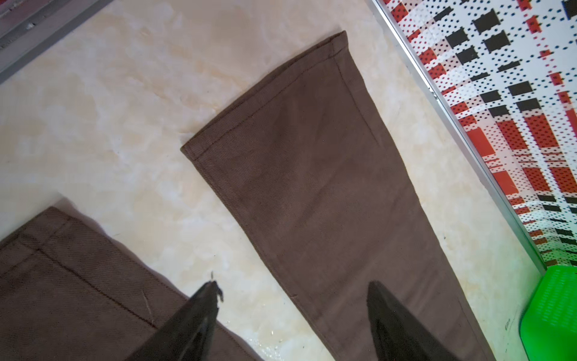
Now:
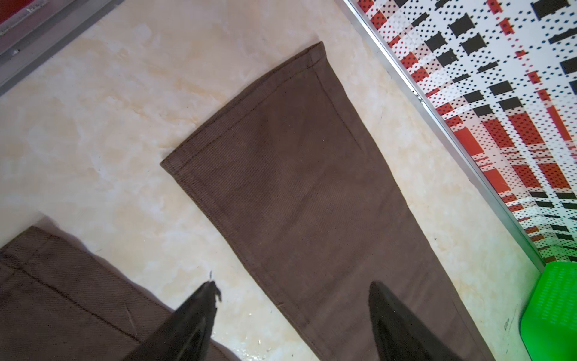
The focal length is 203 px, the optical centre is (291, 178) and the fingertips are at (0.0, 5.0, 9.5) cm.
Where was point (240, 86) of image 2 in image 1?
[261, 73]
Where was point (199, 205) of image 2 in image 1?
[218, 193]
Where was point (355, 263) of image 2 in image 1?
[368, 259]
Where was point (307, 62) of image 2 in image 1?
[329, 51]
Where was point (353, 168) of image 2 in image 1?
[370, 163]
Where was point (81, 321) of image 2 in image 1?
[99, 305]
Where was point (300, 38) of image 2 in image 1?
[323, 26]
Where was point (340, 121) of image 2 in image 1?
[359, 114]
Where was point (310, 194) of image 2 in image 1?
[326, 187]
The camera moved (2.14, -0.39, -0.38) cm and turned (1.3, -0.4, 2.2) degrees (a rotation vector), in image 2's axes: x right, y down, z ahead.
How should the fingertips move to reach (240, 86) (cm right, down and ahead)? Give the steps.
Same point in image 1: (261, 73)
Lens distortion: small
Without the rotation = (261, 73) rotated by (-1.3, 0.4, -2.2) degrees = (259, 80)
Parallax in x = 259 − 240 = 19 px
Pixels from centre = 259 − 291 = -32 px
Depth = (focal length × move right − pixels from centre × move ahead) / parallax = (203 × 2.14 − (-32) × (-0.38)) / 19 = (434.42 − 12.16) / 19 = 422.26 / 19 = 22.2 cm
Right of the camera ≈ -5.6 cm
Down from the camera ≈ -9.4 cm
Offset = (right, down, depth) − fingertips = (-5.6, -9.4, 22.2) − (0.0, 5.0, 9.5) = (-5.6, -14.4, 12.7) cm
If I closed now, would that point be between the fingertips? no
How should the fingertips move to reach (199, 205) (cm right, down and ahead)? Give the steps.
Same point in image 1: (218, 193)
Lens distortion: small
Without the rotation = (218, 193) rotated by (-1.3, 0.4, -2.2) degrees = (220, 200)
Parallax in x = 220 − 199 = 21 px
Pixels from centre = 220 − 291 = -71 px
Depth = (focal length × move right − pixels from centre × move ahead) / parallax = (203 × 2.14 − (-71) × (-0.38)) / 21 = (434.42 − 26.98) / 21 = 407.44 / 21 = 19.4 cm
Right of the camera ≈ -8.8 cm
Down from the camera ≈ 2.4 cm
Offset = (right, down, depth) − fingertips = (-8.8, 2.4, 19.4) − (0.0, 5.0, 9.5) = (-8.8, -2.6, 9.9) cm
If I closed now, would that point be between the fingertips? no
